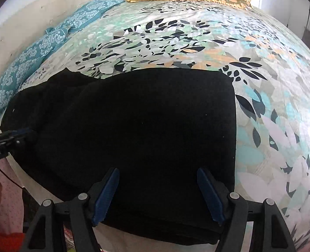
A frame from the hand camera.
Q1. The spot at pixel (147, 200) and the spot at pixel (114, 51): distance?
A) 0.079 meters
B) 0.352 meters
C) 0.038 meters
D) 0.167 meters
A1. B

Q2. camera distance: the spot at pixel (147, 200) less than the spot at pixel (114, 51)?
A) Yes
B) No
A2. A

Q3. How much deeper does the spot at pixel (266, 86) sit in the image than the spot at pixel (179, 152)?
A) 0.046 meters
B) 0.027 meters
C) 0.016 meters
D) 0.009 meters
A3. A

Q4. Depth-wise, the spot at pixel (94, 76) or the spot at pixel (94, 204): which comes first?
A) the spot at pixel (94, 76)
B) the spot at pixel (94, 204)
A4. B

